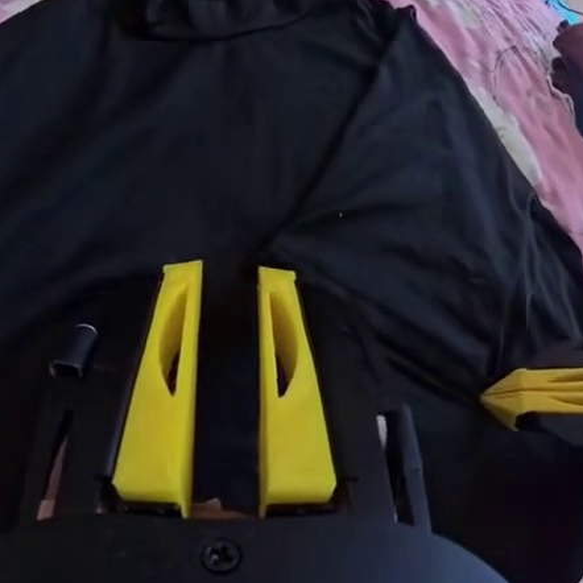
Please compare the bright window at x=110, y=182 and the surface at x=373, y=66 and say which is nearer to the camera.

Not in view.

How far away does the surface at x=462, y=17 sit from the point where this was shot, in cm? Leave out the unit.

35

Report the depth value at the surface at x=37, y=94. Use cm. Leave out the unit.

15

